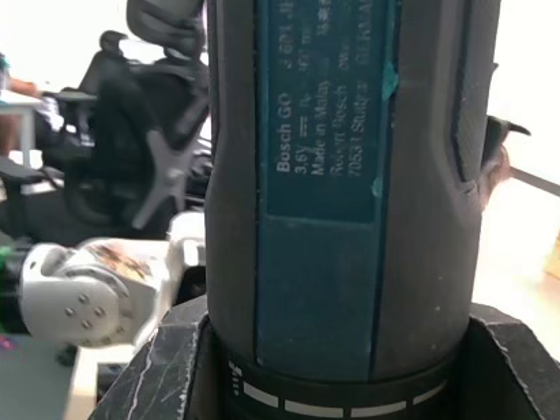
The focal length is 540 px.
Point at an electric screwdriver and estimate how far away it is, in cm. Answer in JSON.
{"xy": [352, 45], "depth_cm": 5.9}
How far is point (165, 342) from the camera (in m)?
0.07
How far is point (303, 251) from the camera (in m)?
0.07
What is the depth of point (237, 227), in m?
0.07
